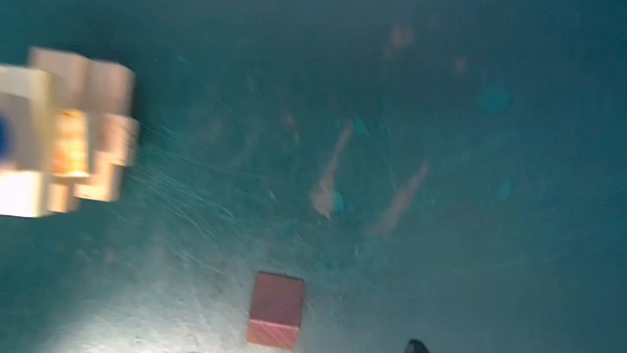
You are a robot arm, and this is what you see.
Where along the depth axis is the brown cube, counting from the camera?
Judging by eye, the brown cube is 8.6 inches from the camera.

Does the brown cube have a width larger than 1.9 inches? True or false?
False

